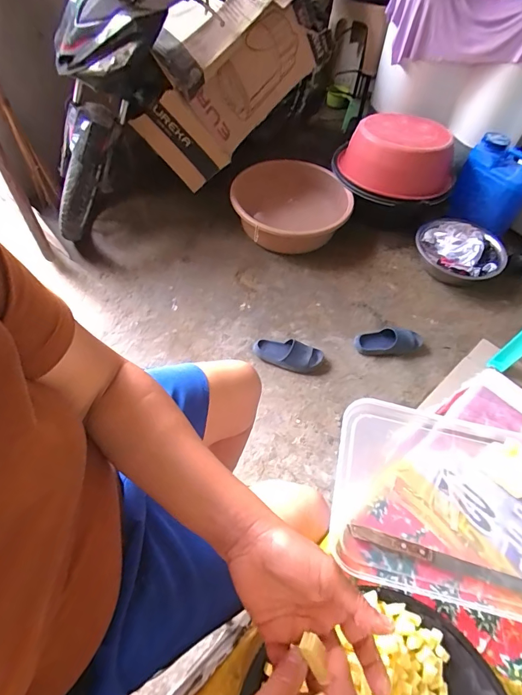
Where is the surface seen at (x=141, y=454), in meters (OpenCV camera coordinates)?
(-0.111, 0.100, 0.366)

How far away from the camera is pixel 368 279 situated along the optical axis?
71.52 inches

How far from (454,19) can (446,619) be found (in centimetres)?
216.0

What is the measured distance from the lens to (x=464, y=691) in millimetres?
426

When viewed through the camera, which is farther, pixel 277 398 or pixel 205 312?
pixel 205 312

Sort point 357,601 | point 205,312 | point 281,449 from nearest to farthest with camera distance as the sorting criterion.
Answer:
point 357,601, point 281,449, point 205,312

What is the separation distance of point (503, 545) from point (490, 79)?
7.086 feet

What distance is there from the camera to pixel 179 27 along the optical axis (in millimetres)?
1423

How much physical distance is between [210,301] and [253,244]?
420 mm

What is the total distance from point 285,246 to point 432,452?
4.393ft

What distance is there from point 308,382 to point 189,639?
108.9 cm

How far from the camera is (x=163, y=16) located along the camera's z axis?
4.512ft

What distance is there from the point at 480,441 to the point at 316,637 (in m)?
0.405

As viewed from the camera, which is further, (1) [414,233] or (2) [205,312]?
(1) [414,233]

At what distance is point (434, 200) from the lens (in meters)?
1.859

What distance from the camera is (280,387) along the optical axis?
58.14 inches

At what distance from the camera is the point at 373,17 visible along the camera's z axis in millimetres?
1856

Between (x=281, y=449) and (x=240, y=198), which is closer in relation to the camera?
(x=281, y=449)

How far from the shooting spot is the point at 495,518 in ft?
1.742

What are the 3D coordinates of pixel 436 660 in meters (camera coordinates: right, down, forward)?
(0.193, 0.345, 0.434)

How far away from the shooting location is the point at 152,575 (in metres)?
0.441

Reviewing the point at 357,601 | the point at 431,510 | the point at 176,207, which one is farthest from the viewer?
the point at 176,207

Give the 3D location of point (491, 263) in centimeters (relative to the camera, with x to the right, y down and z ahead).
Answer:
(103.6, -37.9, 176.8)
